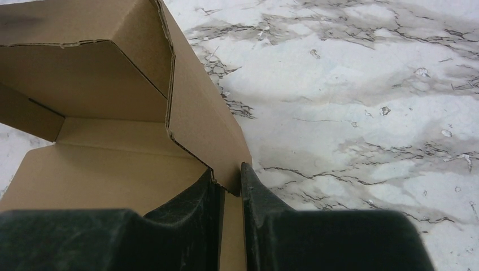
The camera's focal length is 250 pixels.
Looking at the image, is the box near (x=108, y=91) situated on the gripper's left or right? left
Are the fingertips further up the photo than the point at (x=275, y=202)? yes
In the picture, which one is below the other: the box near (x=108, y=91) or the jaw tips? the jaw tips
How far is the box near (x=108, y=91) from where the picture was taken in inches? 6.5 inches
